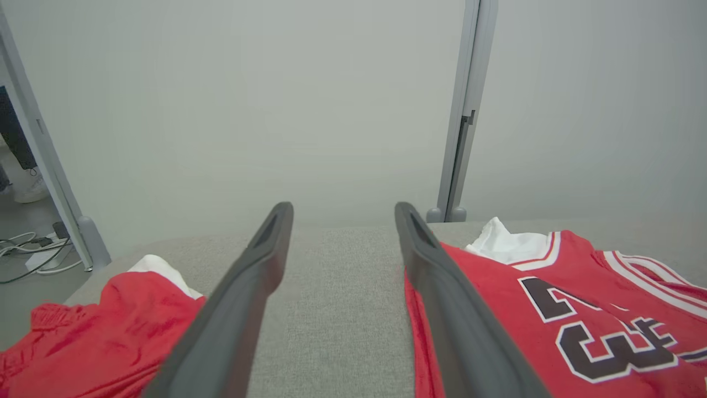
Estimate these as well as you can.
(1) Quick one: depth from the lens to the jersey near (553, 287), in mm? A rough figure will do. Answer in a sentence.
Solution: The jersey near (553, 287) has a depth from the camera of 252 millimetres.
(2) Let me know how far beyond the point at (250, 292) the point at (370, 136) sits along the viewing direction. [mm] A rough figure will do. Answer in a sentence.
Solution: Behind the point at (250, 292), at a greater camera distance, sits the point at (370, 136), by 584 millimetres.
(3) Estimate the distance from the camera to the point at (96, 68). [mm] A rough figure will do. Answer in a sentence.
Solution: Relative to the camera, the point at (96, 68) sits at a depth of 557 millimetres.
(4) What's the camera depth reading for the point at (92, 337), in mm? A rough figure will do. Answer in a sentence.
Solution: By my estimate, the point at (92, 337) is 205 millimetres from the camera.
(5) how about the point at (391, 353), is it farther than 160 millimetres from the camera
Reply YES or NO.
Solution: YES
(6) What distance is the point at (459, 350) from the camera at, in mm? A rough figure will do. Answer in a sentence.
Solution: Seen from the camera, the point at (459, 350) lies at a depth of 57 millimetres.
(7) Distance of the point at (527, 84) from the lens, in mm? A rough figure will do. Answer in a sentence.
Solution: The picture puts the point at (527, 84) at a depth of 621 millimetres.
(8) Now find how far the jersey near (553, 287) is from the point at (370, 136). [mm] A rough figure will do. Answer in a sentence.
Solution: The Euclidean distance from the point at (370, 136) to the jersey near (553, 287) measures 481 millimetres.
